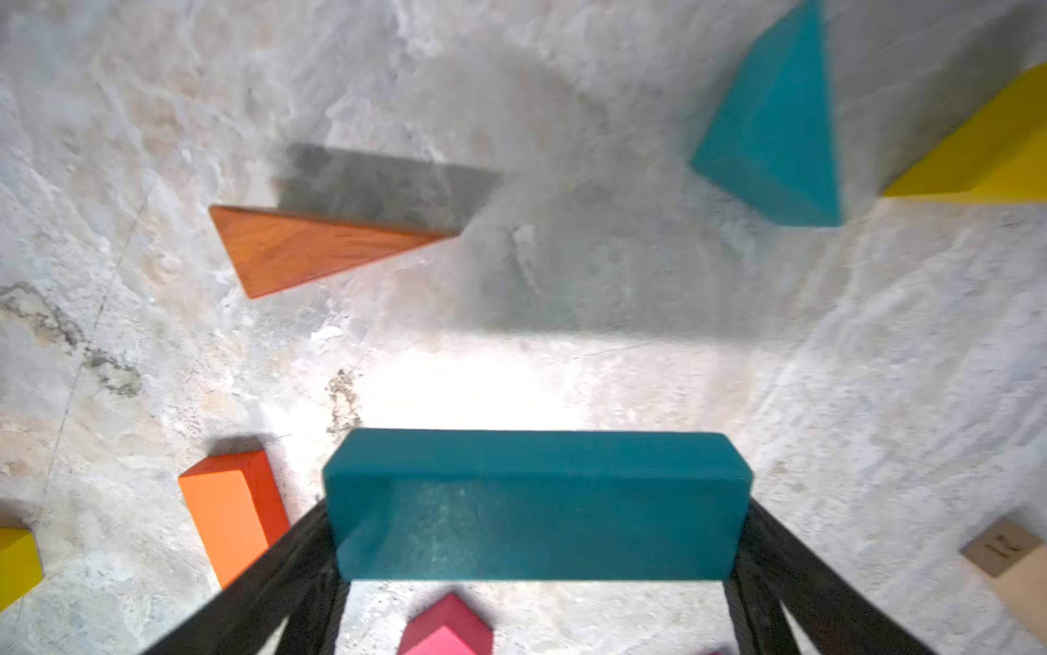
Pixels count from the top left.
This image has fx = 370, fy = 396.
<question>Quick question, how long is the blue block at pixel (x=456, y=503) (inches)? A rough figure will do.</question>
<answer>3</answer>
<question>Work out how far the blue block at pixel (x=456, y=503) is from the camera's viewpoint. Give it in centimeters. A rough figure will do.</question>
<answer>8</answer>
